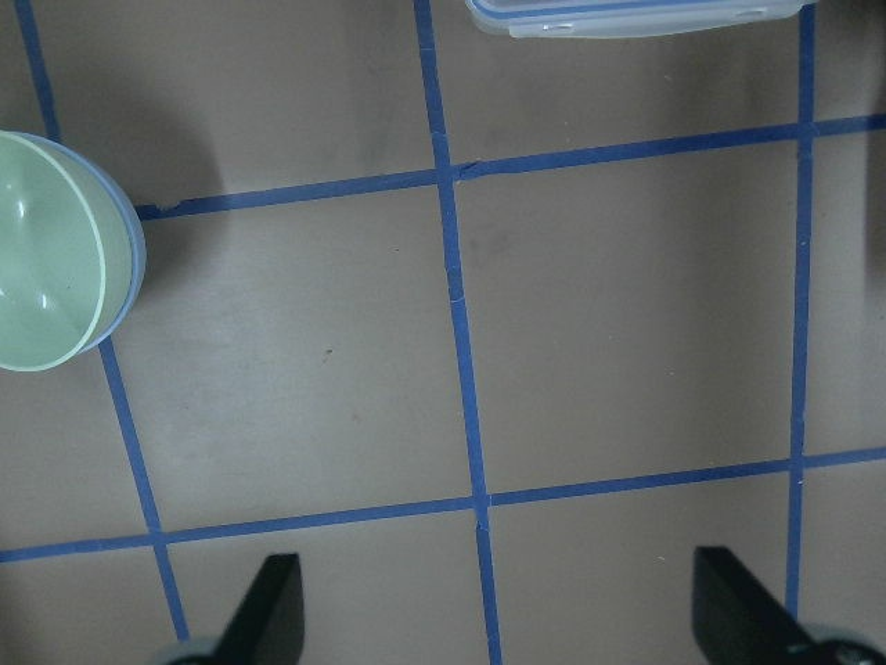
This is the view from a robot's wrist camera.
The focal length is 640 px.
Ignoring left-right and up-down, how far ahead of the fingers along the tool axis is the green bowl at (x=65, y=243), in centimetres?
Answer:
27cm
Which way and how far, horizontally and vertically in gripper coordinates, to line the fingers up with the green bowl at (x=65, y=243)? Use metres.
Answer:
left: 0.26m, up: 0.09m
